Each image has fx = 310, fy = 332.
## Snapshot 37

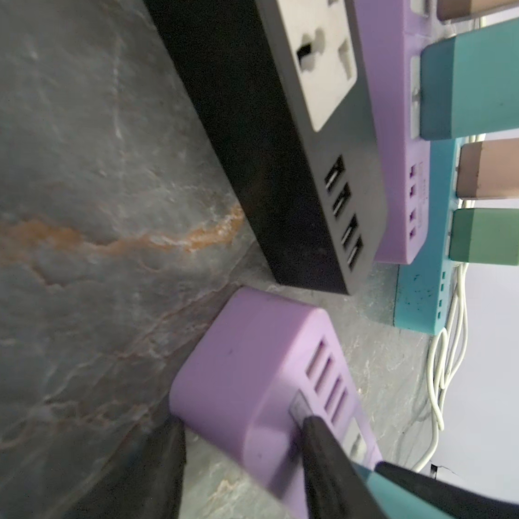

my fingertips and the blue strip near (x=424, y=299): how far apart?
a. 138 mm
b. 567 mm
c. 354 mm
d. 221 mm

d

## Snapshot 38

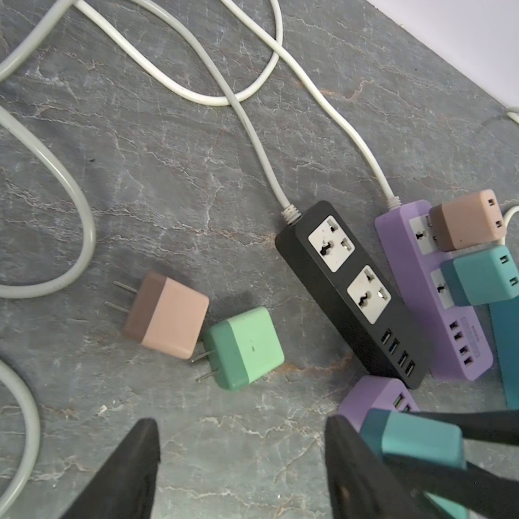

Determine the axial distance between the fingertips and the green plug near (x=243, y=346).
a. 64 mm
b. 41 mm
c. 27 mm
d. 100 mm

d

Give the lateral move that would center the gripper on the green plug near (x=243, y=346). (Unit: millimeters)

7 mm right

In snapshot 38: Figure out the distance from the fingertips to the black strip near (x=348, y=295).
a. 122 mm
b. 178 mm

b

